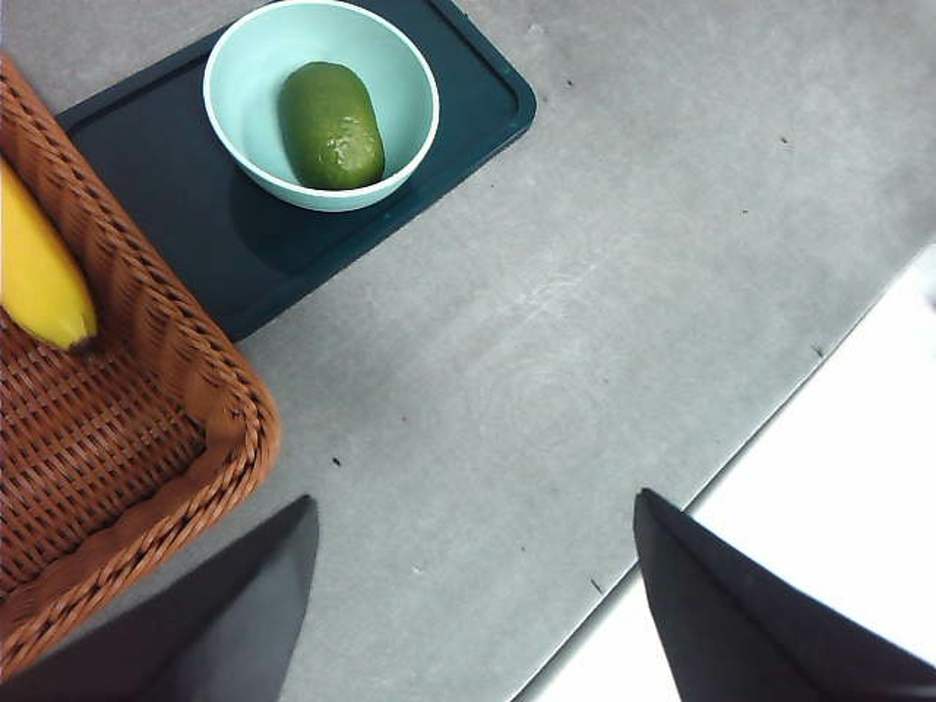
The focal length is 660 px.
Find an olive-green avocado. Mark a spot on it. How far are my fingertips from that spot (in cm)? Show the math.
Where the fingertips would meet: at (484, 511), depth ~ 12.3 cm
Olive-green avocado: at (332, 123), depth ~ 36.4 cm
Forward = object depth - fingertip depth = 36.4 - 12.3 = 24.1 cm
Right of the fingertips ~ -8.1 cm
Down from the fingertips ~ -15.5 cm
Distance = sqrt(forward**2 + right**2 + down**2) = sqrt(24.1**2 + (-8.1)**2 + (-15.5)**2) = 29.8 cm
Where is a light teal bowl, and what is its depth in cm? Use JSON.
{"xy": [244, 123], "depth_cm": 37.6}
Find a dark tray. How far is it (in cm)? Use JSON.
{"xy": [177, 220], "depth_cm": 37.6}
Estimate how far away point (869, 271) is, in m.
0.477
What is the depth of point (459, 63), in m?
0.449
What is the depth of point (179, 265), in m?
0.369
